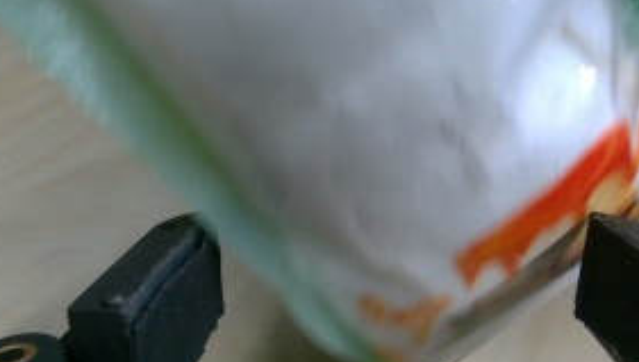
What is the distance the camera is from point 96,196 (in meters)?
0.154

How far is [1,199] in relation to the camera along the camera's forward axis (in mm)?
145

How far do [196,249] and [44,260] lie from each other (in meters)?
0.075

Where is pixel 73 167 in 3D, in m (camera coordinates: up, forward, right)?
(0.004, 0.157, -0.075)

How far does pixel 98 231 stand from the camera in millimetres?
148

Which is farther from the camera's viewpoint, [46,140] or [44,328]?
[46,140]

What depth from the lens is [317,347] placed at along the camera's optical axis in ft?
0.480

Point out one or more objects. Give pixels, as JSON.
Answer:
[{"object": "bag", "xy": [387, 142]}]

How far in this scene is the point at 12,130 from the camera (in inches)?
6.22

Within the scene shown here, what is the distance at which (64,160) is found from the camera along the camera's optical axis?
0.516 ft

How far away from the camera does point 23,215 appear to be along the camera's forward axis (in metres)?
0.144

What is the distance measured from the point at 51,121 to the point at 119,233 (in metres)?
0.045

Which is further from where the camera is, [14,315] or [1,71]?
[1,71]

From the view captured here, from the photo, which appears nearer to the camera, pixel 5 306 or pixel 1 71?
pixel 5 306

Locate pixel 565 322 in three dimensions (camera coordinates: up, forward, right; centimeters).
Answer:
(-5.4, 17.9, 9.4)

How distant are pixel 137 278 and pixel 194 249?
15mm

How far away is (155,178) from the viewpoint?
0.537ft

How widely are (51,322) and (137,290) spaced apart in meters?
0.079
